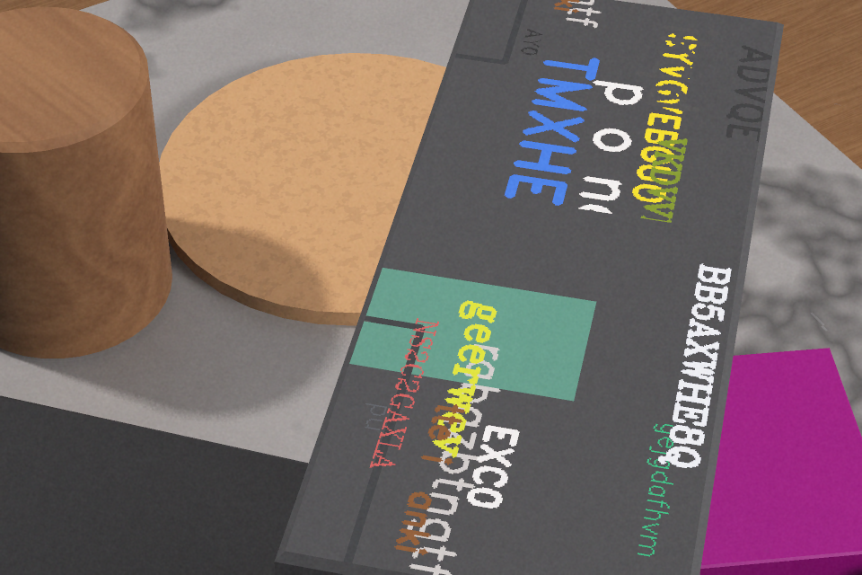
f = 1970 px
Input: am i right that the coaster at x=297, y=180 is further from camera than the point at x=669, y=360
Output: Yes
Input: Check whether the distance from the camera to the point at x=304, y=82 exceeds 100 centimeters.
Output: No
Input: What distance is the point at x=295, y=117 from the camera at, in cm?
Output: About 47.5 centimeters
Input: depth of the point at x=106, y=67
In cm, please.
Output: About 39.7 centimeters
Input: hey which is further back, the point at x=193, y=531 or the point at x=302, y=187
Output: The point at x=302, y=187
